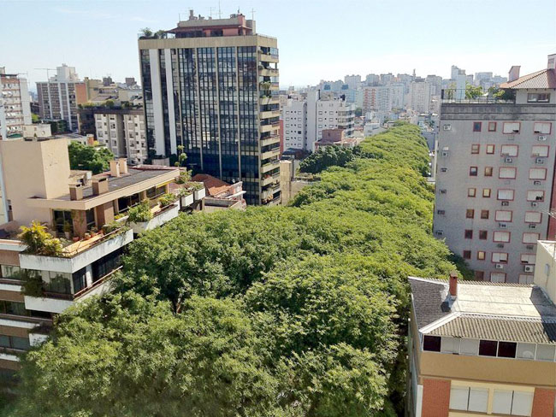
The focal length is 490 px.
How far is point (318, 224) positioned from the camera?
3594cm

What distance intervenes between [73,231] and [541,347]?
25.4m

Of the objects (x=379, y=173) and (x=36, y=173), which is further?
(x=379, y=173)

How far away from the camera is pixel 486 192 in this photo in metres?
44.9

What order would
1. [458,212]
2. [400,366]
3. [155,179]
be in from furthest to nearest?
[458,212]
[155,179]
[400,366]

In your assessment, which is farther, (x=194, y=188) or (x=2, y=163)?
(x=194, y=188)

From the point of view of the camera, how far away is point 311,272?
89.6 ft

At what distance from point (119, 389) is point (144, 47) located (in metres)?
60.1

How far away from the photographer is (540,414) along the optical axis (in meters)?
21.1

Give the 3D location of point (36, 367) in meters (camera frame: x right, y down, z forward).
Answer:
(-12.03, 7.94, 24.17)

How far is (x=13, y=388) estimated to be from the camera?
30.2 meters

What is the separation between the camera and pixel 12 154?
30.2 meters

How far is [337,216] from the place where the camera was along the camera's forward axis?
40.5 m

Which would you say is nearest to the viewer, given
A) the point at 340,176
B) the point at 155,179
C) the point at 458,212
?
the point at 155,179

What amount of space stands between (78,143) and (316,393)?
6422cm

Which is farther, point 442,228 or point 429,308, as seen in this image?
point 442,228

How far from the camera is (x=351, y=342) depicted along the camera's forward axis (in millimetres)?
23969

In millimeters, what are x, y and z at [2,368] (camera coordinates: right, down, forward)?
(-17385, 10107, 30609)

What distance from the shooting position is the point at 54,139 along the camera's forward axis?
102 feet

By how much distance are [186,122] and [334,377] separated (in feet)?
192

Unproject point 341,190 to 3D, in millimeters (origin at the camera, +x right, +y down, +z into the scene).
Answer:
(7269, -2098, 55406)

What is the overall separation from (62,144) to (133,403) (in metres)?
17.5

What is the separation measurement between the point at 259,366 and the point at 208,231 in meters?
11.7
